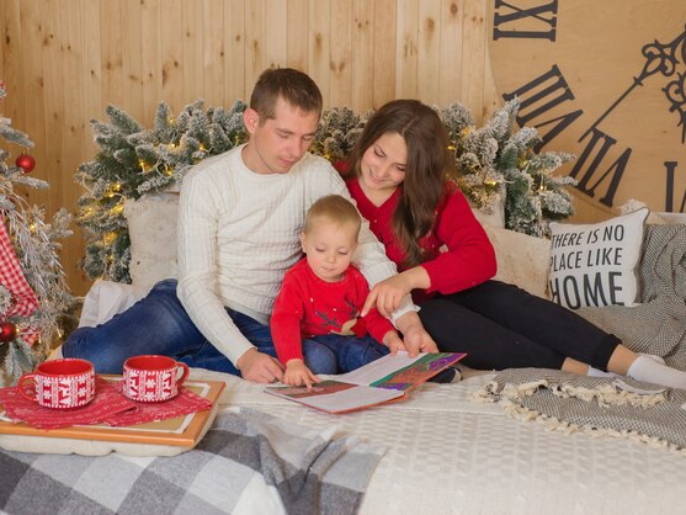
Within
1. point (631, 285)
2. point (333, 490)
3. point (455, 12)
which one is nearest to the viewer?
point (333, 490)

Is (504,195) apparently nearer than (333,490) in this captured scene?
No

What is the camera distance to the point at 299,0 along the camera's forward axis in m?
2.98

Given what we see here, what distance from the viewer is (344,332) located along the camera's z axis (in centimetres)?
204

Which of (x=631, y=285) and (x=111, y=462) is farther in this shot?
(x=631, y=285)

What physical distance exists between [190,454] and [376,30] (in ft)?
6.49

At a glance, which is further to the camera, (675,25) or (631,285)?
(675,25)

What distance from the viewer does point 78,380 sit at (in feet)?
4.75

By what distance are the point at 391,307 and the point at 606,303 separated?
752mm

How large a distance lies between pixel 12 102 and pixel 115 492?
2142 millimetres

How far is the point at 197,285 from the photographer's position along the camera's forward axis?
1.94 metres

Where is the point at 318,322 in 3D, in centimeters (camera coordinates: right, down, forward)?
(-6, 15, 201)

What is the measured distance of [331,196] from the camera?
2008mm

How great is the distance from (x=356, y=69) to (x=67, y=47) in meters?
1.02

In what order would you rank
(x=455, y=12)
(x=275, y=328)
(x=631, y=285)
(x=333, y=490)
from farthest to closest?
1. (x=455, y=12)
2. (x=631, y=285)
3. (x=275, y=328)
4. (x=333, y=490)

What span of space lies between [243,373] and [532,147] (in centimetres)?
146

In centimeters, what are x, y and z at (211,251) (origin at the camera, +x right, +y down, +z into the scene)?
(-31, -1, 200)

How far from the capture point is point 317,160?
7.09 ft

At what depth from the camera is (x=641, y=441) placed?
1.54 meters

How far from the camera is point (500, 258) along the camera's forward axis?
8.35 feet

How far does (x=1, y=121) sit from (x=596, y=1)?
200 centimetres

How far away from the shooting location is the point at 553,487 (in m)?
1.39

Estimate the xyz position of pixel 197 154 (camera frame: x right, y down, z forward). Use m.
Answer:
(-0.41, -0.29, 2.44)
